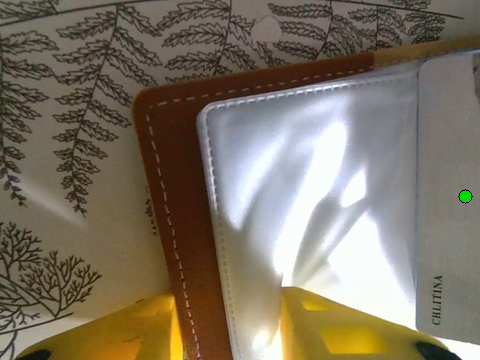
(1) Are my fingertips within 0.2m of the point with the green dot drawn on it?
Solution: yes
